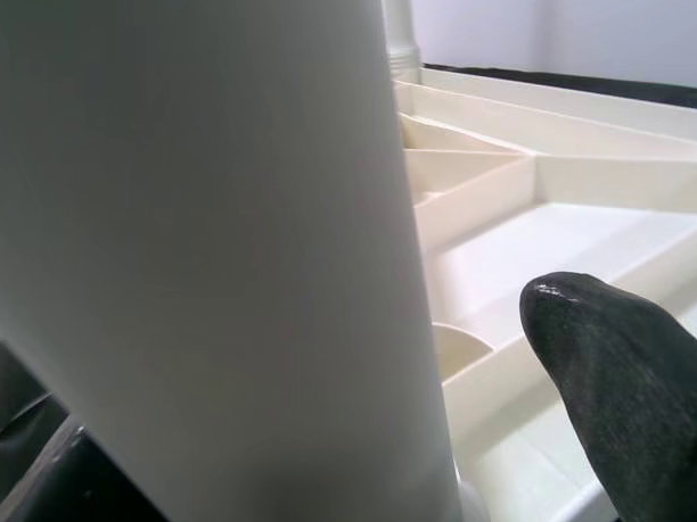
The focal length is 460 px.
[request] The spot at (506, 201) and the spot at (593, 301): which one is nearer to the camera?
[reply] The spot at (593, 301)
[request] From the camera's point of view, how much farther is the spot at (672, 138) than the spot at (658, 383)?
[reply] 226 mm
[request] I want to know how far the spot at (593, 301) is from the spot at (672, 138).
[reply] 281 mm
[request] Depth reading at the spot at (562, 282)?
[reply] 86 mm
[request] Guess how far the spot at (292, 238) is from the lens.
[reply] 61 mm
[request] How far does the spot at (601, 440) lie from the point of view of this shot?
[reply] 69 mm
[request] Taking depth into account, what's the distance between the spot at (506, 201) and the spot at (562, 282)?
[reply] 229 mm
